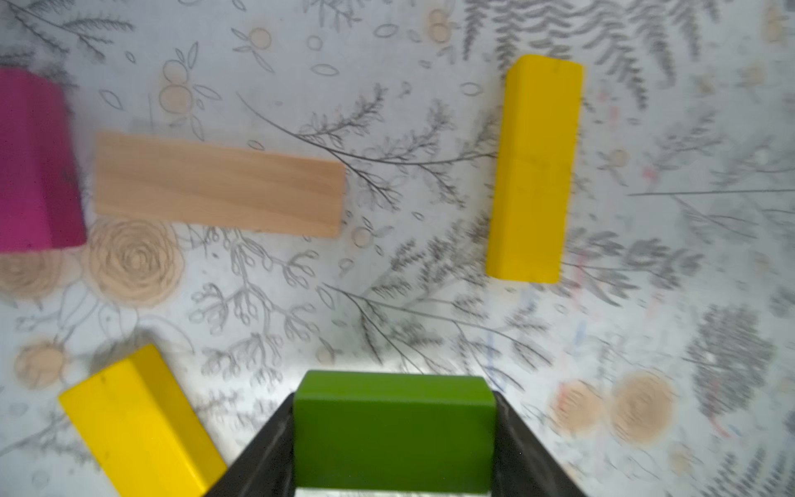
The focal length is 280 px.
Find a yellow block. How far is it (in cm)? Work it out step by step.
Position in the image: (534, 167)
Edge pixels: (496, 164), (572, 173)
Apparent size = √((572 - 496)² + (173 - 164)²) = 77 px
Real size ≈ 3.2 cm
Distance = focal length · real size / apparent size = 280 · 3.2 / 77 = 11.6 cm
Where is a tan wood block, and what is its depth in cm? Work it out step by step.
Position in the image: (219, 184)
Edge pixels: (93, 172), (344, 198)
Apparent size = √((344 - 93)² + (198 - 172)²) = 252 px
Real size ≈ 9.1 cm
Distance = focal length · real size / apparent size = 280 · 9.1 / 252 = 10.1 cm
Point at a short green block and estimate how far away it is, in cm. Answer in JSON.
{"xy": [394, 430], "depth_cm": 7.8}
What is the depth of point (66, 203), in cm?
10.9
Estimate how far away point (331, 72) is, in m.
0.122
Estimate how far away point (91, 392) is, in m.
0.107
